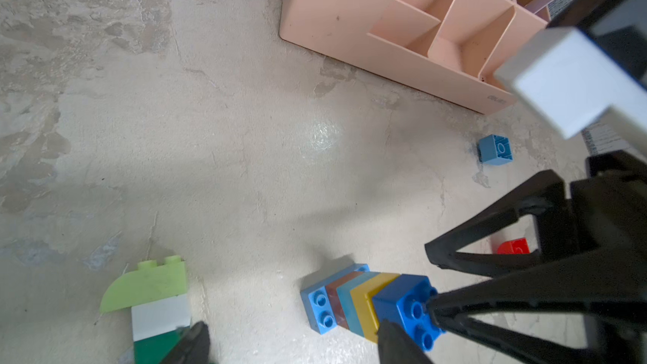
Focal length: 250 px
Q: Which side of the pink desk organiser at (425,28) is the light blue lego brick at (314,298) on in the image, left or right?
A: left
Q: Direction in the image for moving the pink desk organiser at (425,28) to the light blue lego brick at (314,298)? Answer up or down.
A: down
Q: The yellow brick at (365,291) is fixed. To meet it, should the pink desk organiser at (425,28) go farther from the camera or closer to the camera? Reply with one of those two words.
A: closer
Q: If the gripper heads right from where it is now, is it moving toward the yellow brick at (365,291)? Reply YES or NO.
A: YES
